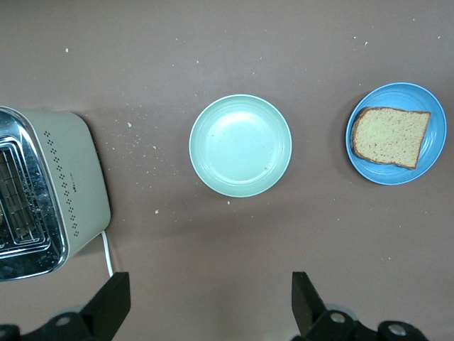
Suppose the picture is rotated 270 degrees counterclockwise. Is the toaster then in the bottom or top half?
Top

In a 1x2 grid whose cells are indexed by decreasing x, which cell contains the toaster, column 0 or column 1?
Column 1

